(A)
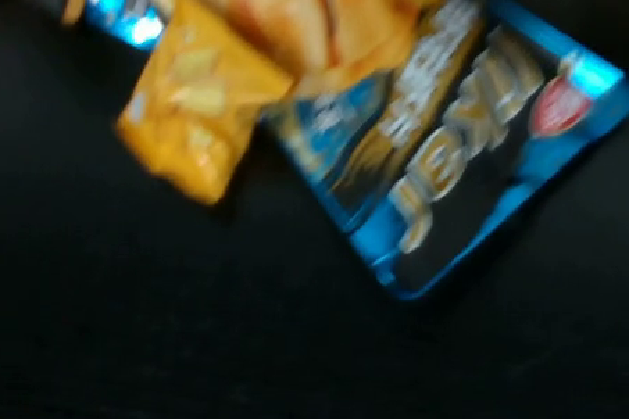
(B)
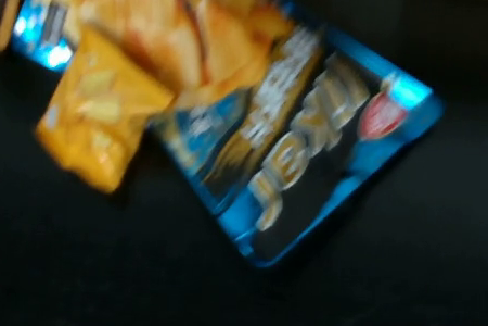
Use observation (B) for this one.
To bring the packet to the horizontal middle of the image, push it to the right.
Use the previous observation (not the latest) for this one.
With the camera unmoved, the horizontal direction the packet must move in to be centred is right.
